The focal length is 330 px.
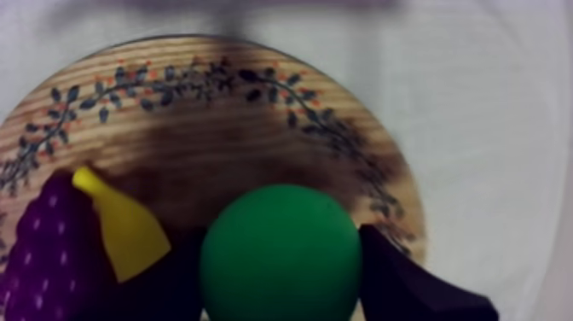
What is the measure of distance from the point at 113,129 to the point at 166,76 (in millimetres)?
37

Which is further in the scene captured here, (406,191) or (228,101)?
(406,191)

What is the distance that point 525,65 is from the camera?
205 mm

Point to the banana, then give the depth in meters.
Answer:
(119,227), 0.138 meters

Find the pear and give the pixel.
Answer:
[280, 253]

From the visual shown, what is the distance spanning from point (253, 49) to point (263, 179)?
0.215 ft

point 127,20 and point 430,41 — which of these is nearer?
point 127,20

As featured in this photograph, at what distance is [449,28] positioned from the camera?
0.179m

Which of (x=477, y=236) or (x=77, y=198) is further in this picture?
(x=477, y=236)

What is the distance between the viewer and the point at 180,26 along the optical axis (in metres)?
0.141

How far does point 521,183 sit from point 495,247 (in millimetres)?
59

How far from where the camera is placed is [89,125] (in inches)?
5.37

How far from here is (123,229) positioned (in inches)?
5.45

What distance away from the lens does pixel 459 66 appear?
0.615 feet

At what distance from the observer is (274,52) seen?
151mm

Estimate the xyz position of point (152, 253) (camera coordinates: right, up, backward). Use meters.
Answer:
(-0.068, -0.043, -0.142)

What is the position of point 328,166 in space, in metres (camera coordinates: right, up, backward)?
(0.017, -0.003, -0.174)

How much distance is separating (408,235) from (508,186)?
11.2 cm

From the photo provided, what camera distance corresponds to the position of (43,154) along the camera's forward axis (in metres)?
0.132
